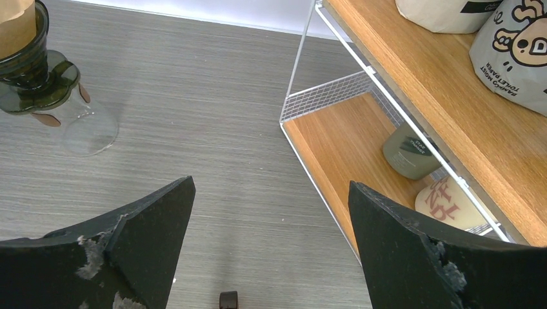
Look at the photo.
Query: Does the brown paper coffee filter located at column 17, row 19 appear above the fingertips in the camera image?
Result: yes
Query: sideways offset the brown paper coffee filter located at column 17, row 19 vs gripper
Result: left: 23.2 centimetres
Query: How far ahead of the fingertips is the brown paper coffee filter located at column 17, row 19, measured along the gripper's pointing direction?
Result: 17.3 centimetres
